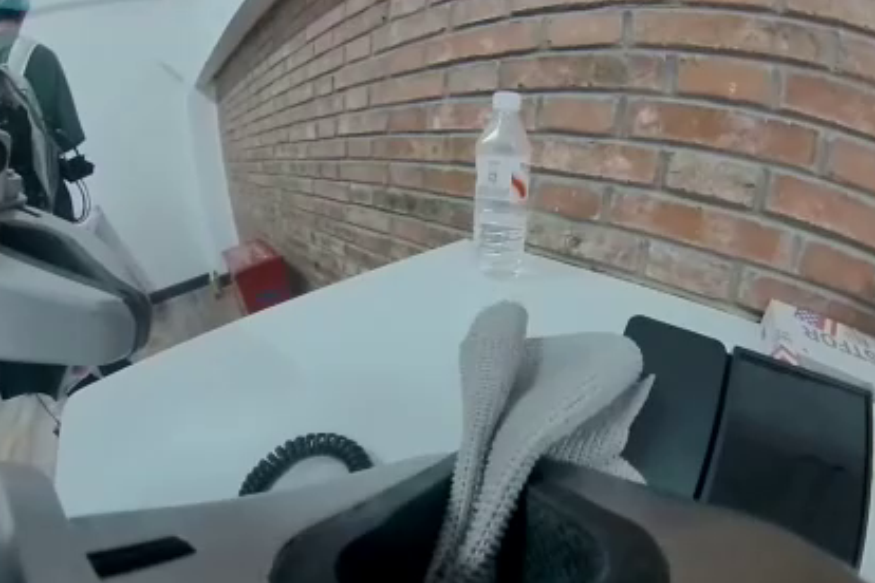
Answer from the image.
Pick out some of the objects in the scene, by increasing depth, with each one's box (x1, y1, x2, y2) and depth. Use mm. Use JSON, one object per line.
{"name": "black coiled cord", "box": [239, 433, 372, 496], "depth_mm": 167}
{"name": "clear plastic bottle", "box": [473, 91, 533, 277], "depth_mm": 343}
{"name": "red box", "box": [224, 239, 294, 315], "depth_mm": 1096}

